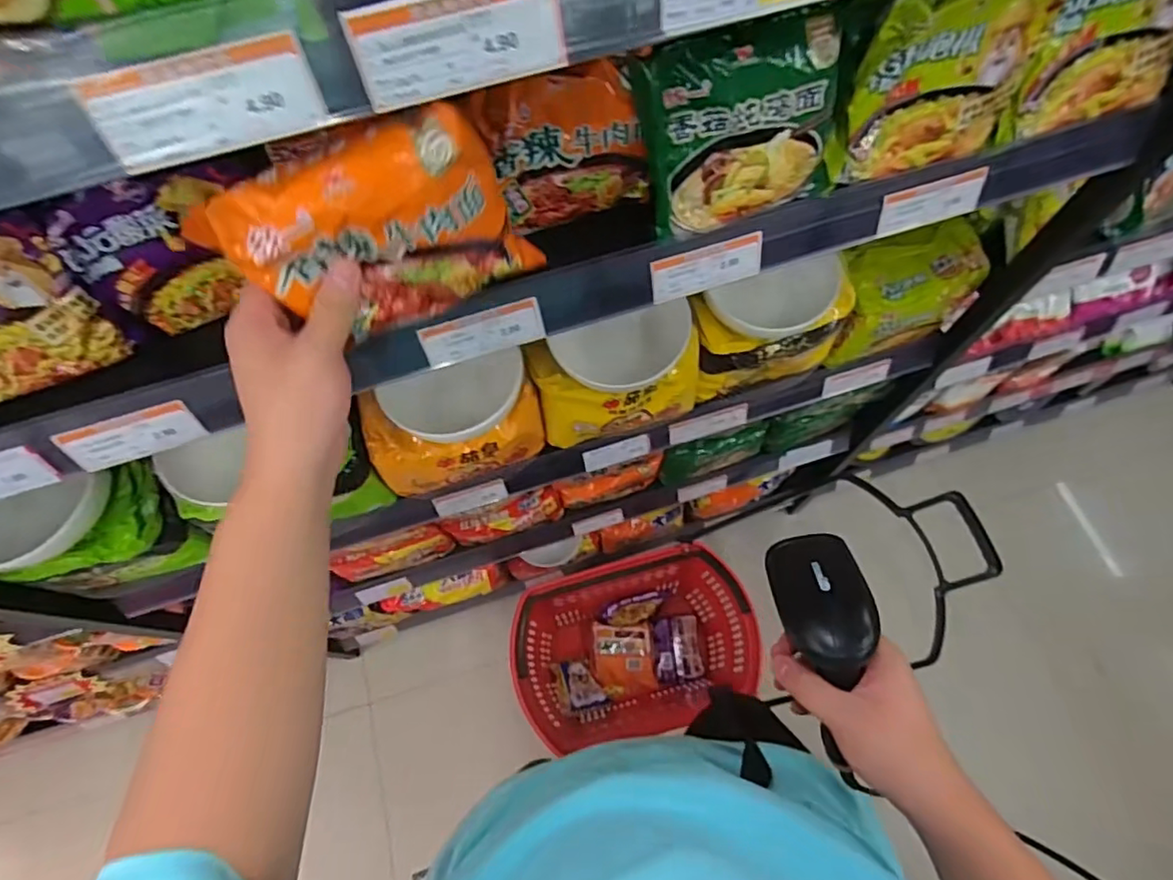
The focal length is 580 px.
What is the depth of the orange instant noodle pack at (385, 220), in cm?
34.3
